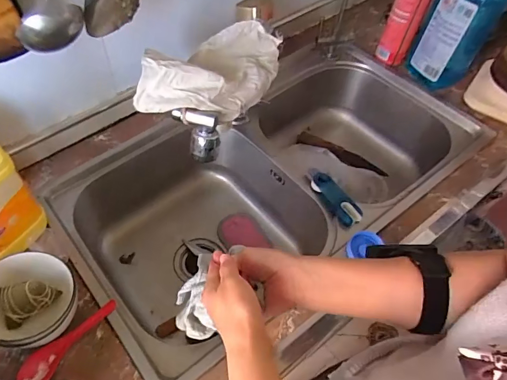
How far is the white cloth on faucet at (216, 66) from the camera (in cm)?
61.1
